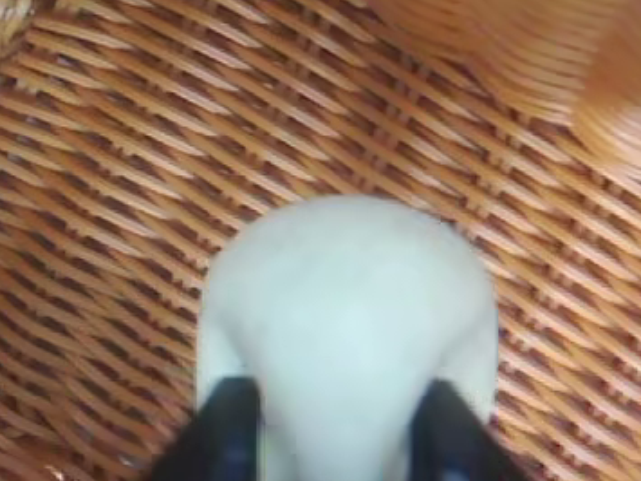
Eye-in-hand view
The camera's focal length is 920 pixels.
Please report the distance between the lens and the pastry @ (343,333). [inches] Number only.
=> 4.4
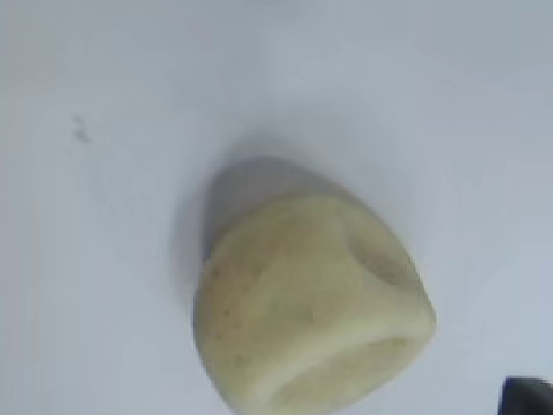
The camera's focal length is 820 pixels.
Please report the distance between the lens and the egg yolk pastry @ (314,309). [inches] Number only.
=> 7.9
